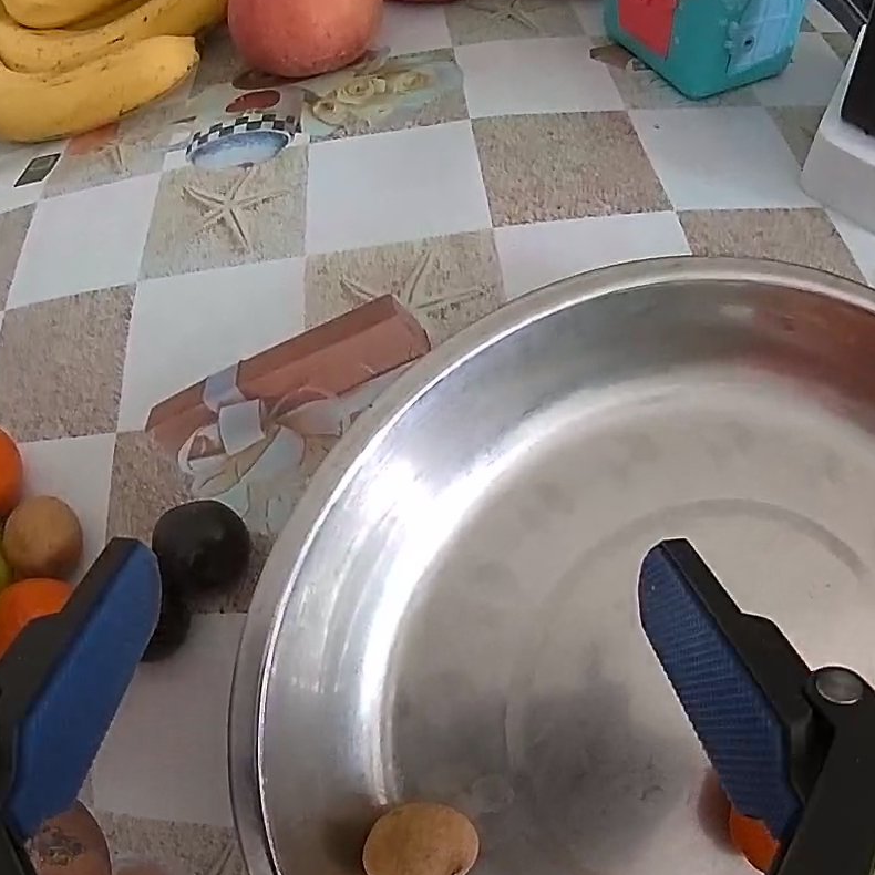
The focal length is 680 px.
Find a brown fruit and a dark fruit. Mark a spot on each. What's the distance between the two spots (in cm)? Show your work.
Brown fruit: pixel (43, 534), depth ≈ 17.6 cm
Dark fruit: pixel (197, 539), depth ≈ 16.7 cm
Difference in the image plane ≈ 5.2 cm
Depth difference = 17.6 - 16.7 = 0.9 cm
Distance = sqrt(difference in the image plane^2 + depth difference^2) = sqrt(5.2^2 + 0.9^2) = 5.3 cm
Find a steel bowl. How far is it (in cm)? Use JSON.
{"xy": [443, 639], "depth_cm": 16.2}
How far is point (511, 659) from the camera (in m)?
0.16
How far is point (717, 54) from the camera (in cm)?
23.0
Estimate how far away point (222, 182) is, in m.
0.26
